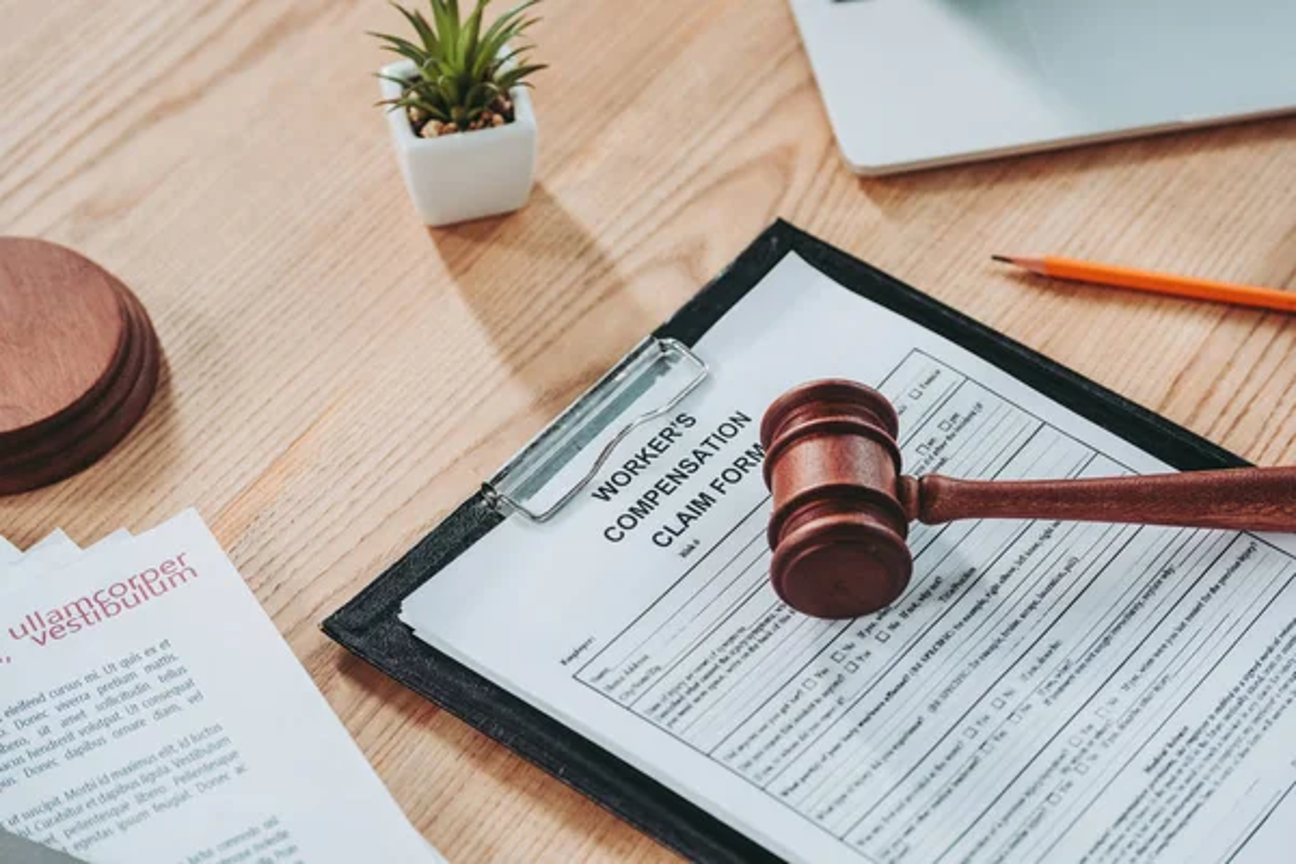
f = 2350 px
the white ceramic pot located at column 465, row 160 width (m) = 0.06
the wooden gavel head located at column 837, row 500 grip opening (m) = 0.05
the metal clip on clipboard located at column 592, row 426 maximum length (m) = 0.10
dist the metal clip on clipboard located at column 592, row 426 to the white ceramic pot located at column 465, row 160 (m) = 0.12
